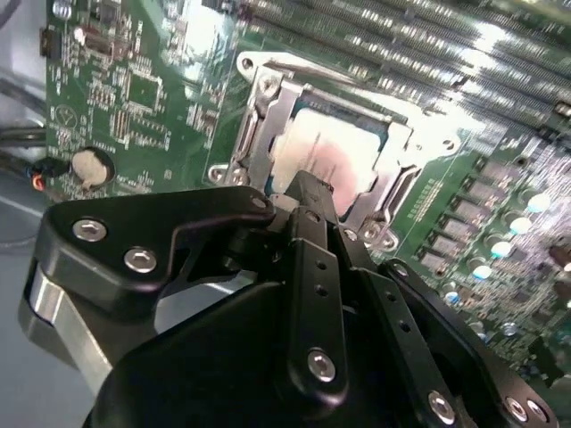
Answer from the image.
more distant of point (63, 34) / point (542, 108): Point (63, 34)
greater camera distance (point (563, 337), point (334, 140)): Point (563, 337)
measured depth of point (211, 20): 15.0 centimeters
